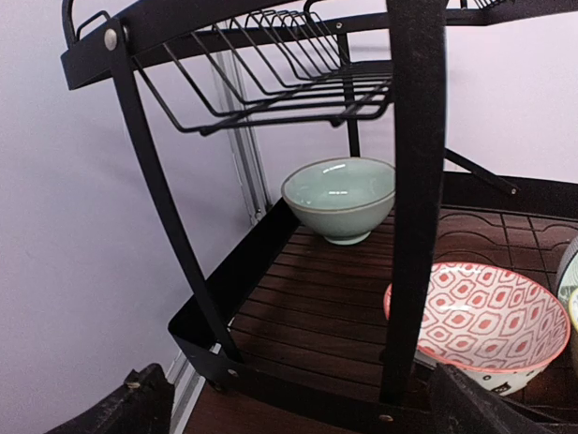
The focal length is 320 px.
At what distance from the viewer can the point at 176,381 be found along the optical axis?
24.4cm

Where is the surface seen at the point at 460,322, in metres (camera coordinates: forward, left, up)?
(0.199, -0.126, -0.078)

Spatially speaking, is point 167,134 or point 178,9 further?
point 167,134

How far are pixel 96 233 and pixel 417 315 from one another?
0.763 ft

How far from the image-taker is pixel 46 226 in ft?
0.576

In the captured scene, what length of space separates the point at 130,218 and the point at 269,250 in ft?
0.464

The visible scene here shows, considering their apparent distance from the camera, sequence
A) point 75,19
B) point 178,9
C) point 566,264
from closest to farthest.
point 178,9
point 566,264
point 75,19

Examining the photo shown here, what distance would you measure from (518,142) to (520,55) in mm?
127

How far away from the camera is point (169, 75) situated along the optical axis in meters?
0.310

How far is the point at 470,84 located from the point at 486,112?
45 millimetres

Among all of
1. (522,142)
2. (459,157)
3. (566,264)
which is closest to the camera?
(566,264)

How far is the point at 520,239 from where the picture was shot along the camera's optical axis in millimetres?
274

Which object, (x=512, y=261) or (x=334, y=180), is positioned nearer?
(x=512, y=261)

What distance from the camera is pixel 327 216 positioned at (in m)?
0.278

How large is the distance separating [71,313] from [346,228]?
0.244 meters

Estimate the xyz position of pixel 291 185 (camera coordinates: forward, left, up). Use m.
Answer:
(0.329, -0.003, 0.033)

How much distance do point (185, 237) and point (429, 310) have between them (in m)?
0.175

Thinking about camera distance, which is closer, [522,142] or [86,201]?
[86,201]

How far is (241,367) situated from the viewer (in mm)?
169

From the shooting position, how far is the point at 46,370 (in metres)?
0.155

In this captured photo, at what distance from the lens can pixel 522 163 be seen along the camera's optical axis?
1.241ft

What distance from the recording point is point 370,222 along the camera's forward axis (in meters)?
0.293

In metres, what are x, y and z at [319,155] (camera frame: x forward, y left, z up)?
(0.460, -0.046, 0.092)
